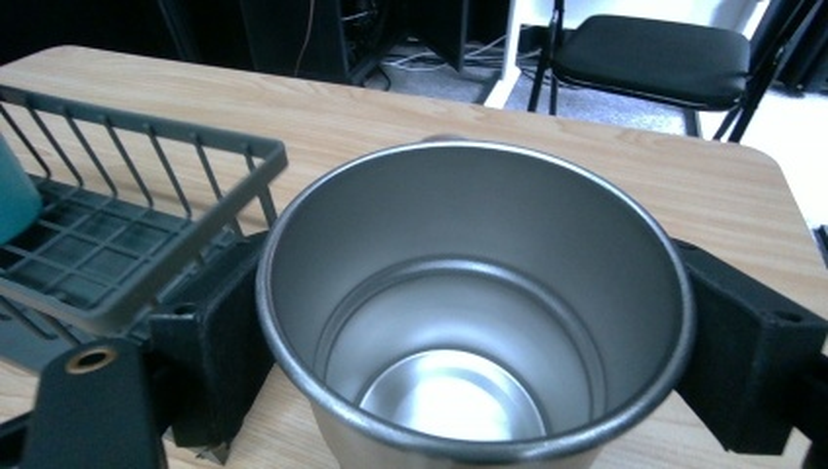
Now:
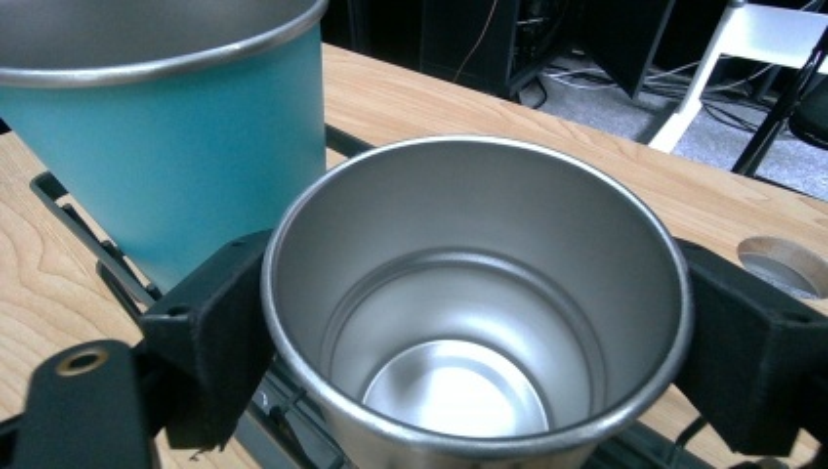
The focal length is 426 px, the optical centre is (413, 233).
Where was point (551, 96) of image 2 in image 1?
[394, 82]
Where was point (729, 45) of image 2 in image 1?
[524, 17]
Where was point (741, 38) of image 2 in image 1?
[530, 9]
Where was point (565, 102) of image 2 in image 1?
[407, 85]
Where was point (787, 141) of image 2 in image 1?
[587, 90]
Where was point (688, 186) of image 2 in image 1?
[394, 111]
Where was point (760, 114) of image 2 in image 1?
hidden
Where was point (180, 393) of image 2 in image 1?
on the gripper
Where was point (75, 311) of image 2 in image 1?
out of view
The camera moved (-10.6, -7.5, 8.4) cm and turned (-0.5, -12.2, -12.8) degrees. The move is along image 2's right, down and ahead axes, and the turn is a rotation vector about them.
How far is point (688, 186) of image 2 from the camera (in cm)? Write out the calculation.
Same point in image 1: (394, 111)
Lens distortion: small
Corrected for the turn = (394, 111) rotated by (0.5, 12.2, 12.8) degrees = (514, 114)
Shift in x = 514 − 688 = -174 px
Pixels from centre = 514 − 413 = 101 px
Depth = (focal length × move right − pixels from centre × move ahead) ÷ shift = (426 × (-10.6) − 101 × 8.4) ÷ (-174) = (-4515.6 − 848.4) ÷ (-174) = -5364 ÷ (-174) = 30.8 cm
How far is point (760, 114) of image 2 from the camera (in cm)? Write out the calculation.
Same point in image 1: hidden, so can't triangulate
Depth ≈ 155.4 cm
